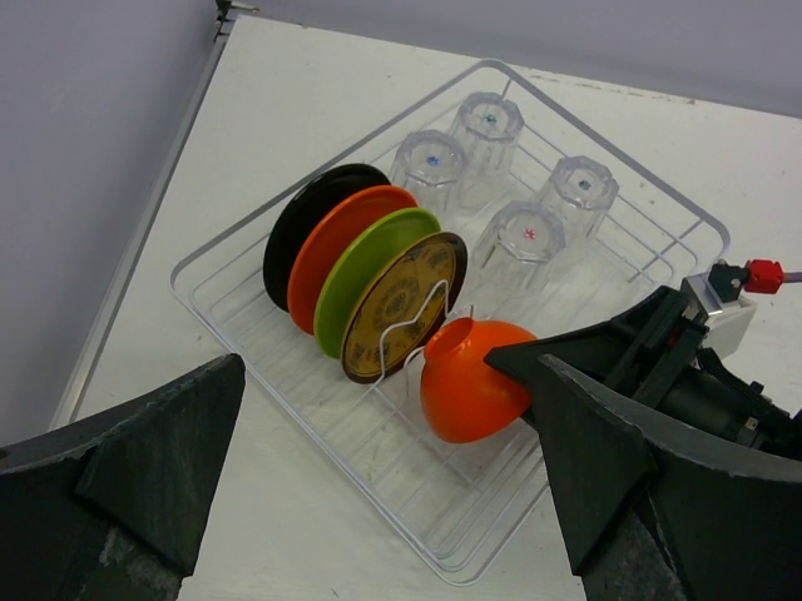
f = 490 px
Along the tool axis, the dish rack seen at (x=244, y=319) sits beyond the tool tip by 22.5 centimetres.
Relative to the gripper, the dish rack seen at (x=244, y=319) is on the left.
